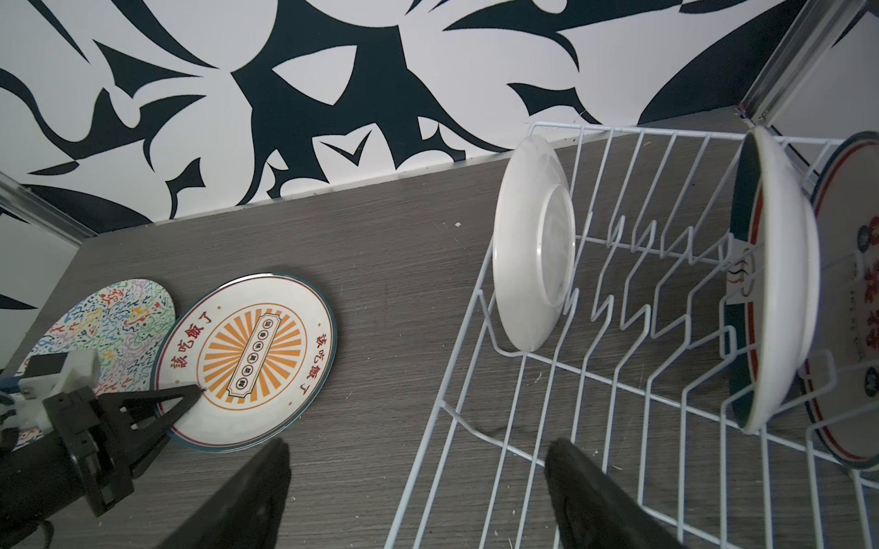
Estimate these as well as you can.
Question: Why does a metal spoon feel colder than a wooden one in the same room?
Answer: Metal conducts heat away from your hand faster than wood does, so it feels colder even at the same temperature.

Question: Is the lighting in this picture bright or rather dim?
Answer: The lighting is rather dim, with the tabletop looking dark and muted.

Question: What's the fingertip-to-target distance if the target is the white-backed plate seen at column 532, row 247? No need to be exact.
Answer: It measures 0.18 meters.

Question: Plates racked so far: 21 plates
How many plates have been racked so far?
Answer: So far, 21 plates have been racked.

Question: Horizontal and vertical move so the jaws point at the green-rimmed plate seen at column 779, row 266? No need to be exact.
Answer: Slide 0.18 meters to the right and 0.02 meters up.

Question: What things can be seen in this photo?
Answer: There are several plates, a white wire dish rack, a dark robot gripper on the left, two dark blurry shapes at the bottom edge, a wood-look tabletop and a black-and-white patterned backdrop.

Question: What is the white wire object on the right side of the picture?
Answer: A dish rack

